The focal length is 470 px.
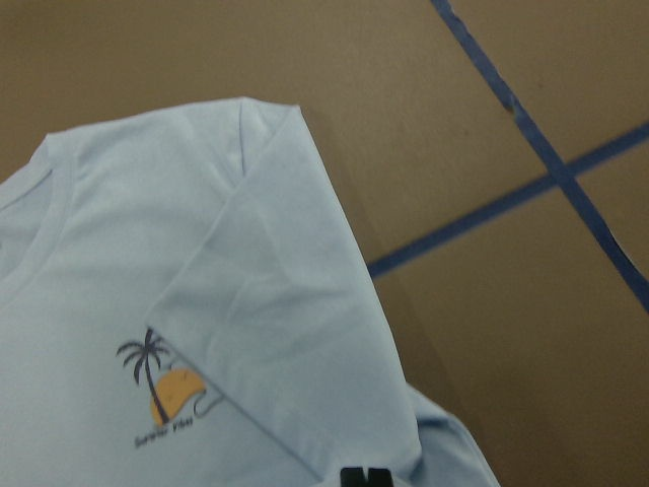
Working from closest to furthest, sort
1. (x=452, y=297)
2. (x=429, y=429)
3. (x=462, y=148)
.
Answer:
(x=429, y=429) → (x=452, y=297) → (x=462, y=148)

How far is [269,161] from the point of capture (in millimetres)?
313

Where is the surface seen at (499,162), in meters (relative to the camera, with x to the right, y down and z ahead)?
(0.107, -0.049, 0.290)

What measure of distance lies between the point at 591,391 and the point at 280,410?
0.166 m

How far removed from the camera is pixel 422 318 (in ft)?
0.897

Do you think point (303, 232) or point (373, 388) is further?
point (303, 232)

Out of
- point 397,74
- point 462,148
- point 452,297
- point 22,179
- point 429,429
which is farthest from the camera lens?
point 22,179

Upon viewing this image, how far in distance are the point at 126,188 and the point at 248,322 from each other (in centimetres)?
13.9

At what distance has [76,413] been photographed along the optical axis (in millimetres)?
296

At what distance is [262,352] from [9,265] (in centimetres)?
21.1

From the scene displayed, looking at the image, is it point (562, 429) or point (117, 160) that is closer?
point (562, 429)

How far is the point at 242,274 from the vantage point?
29.4 cm

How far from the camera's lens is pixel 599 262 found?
10.29 inches

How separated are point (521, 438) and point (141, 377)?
22.4 cm

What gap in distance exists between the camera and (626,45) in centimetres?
29.5

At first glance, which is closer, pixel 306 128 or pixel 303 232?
pixel 303 232

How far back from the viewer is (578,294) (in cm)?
25.9

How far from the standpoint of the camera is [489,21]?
1.055ft

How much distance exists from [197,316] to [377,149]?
0.520 ft

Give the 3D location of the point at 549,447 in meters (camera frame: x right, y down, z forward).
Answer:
(0.115, 0.106, 0.241)

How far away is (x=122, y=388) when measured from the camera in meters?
0.295

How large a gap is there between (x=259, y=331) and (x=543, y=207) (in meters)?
0.184

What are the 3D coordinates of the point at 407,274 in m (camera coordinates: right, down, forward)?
(0.049, 0.020, 0.283)
